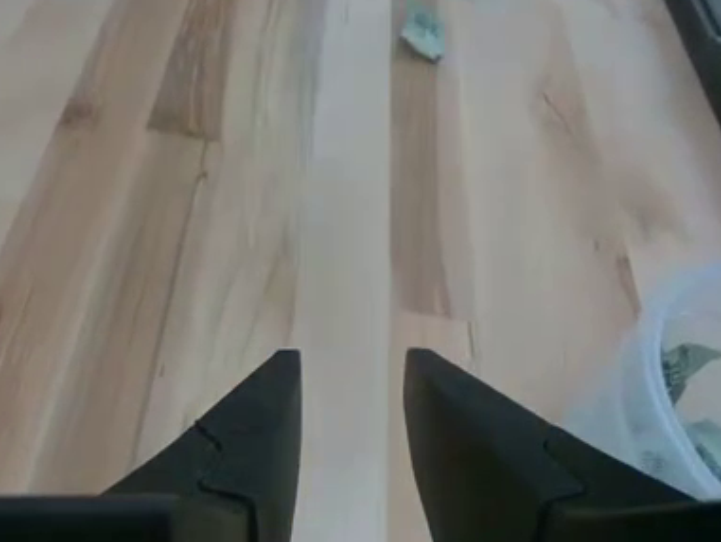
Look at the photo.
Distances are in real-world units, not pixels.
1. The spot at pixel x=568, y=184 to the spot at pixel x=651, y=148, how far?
The distance of the spot at pixel x=568, y=184 from the spot at pixel x=651, y=148 is about 7.6 cm.
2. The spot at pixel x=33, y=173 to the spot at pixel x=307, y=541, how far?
The distance of the spot at pixel x=33, y=173 from the spot at pixel x=307, y=541 is about 20.5 cm.
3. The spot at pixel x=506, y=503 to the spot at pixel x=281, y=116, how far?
The distance of the spot at pixel x=506, y=503 from the spot at pixel x=281, y=116 is about 29.6 cm.
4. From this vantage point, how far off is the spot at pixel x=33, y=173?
From where the picture was taken, the spot at pixel x=33, y=173 is about 27.5 cm away.
